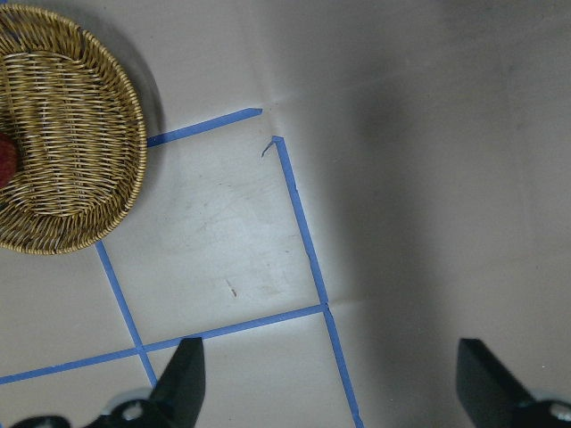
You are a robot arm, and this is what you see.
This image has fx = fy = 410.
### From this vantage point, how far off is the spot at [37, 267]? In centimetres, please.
Approximately 49.4 cm

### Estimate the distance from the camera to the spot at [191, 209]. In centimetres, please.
Approximately 46.8 cm

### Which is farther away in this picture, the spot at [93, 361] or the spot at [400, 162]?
The spot at [93, 361]

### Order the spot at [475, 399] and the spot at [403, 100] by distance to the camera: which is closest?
The spot at [475, 399]

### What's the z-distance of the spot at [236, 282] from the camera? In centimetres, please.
Approximately 48.6 cm

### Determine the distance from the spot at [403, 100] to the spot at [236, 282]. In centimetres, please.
Approximately 27.4 cm

